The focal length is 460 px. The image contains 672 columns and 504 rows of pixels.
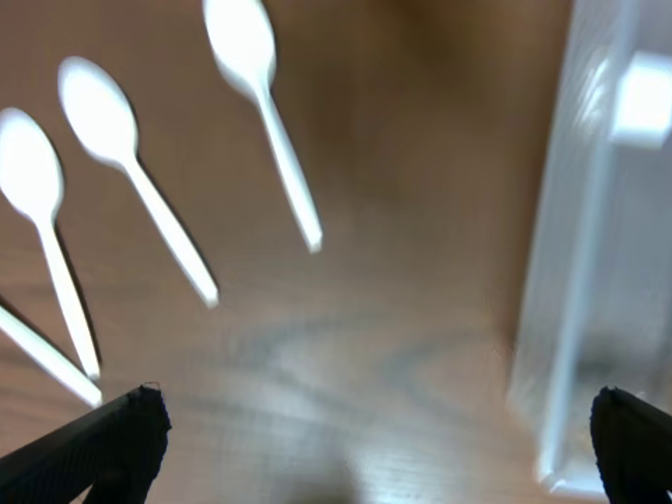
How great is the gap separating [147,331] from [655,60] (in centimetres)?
37.6

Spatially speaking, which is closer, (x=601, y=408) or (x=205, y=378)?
(x=601, y=408)

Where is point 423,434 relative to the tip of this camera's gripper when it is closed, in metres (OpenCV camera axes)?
(0.052, 0.089, 0.206)

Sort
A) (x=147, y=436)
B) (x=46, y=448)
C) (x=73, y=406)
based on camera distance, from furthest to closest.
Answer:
1. (x=73, y=406)
2. (x=147, y=436)
3. (x=46, y=448)

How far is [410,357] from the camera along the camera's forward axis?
0.978 feet

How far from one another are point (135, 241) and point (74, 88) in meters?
0.101

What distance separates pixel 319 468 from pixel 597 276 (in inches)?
8.87

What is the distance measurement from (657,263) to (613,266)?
3.0 centimetres

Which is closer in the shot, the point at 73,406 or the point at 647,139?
the point at 647,139

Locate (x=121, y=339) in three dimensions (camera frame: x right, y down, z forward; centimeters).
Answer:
(-13.7, 5.6, 30.4)

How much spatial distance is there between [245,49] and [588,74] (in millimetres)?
221

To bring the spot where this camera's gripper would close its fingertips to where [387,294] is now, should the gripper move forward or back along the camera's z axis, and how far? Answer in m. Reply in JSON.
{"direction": "forward", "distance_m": 0.202}

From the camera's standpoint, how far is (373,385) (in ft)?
0.984

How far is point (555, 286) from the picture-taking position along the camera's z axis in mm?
290

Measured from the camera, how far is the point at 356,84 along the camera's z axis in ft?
0.951

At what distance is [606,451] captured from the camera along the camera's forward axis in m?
0.086

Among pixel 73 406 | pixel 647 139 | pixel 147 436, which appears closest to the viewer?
pixel 147 436

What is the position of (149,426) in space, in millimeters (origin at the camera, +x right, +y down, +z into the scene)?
(-37, 35, 94)

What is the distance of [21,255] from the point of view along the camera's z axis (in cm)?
30.3

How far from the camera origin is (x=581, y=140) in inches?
11.21

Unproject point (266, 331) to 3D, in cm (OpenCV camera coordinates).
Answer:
(-4.4, 5.1, 30.1)

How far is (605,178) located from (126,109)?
1.021 feet

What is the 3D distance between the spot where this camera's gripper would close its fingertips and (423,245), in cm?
20.9

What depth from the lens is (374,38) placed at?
0.288 meters

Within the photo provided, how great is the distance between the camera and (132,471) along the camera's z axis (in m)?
0.088

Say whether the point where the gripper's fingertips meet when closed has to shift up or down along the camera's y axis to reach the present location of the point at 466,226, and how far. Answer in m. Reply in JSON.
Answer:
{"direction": "up", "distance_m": 0.051}
